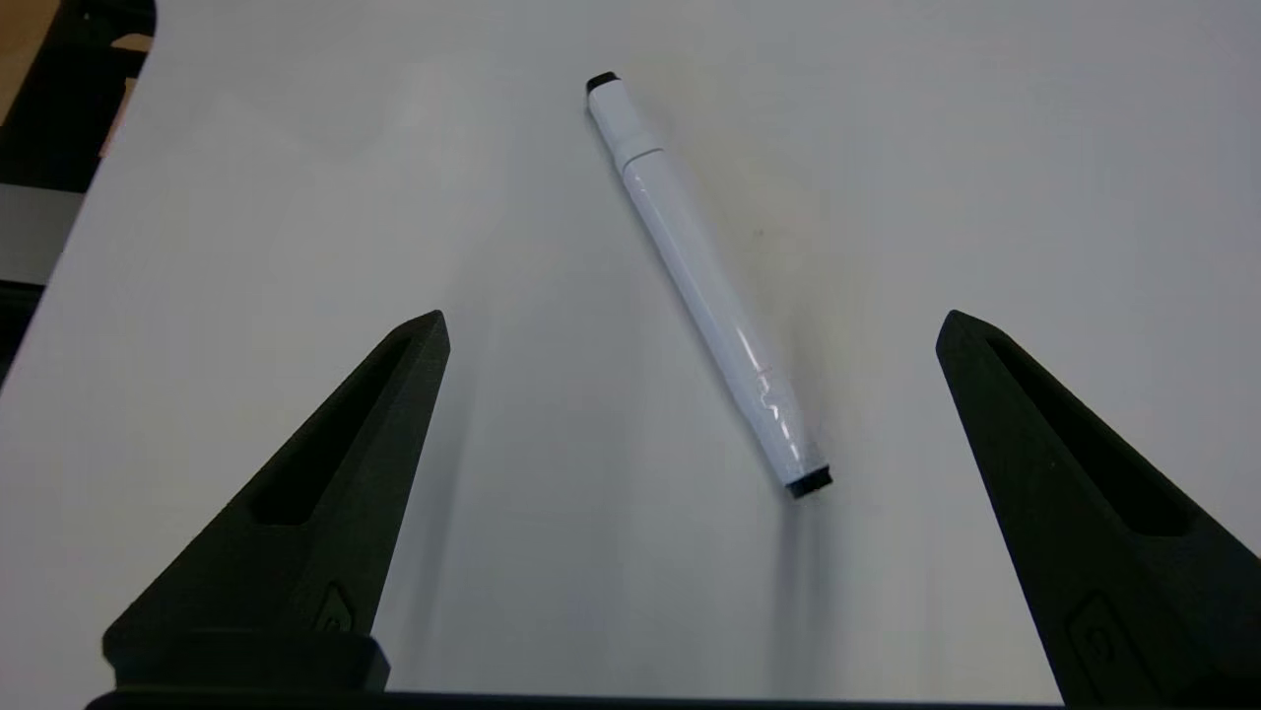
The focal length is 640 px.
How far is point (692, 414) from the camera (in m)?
0.206
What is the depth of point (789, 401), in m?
0.193
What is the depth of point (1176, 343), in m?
0.224
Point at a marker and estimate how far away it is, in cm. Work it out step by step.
Location: (704, 281)
Edges: (595, 77), (814, 491)
Apparent span = sqrt((814 - 595)^2 + (491 - 77)^2) = 468 px
Physical span: about 16.0 cm
Depth = focal length * physical span / apparent span = 640 * 16.0 / 468 = 21.9 cm
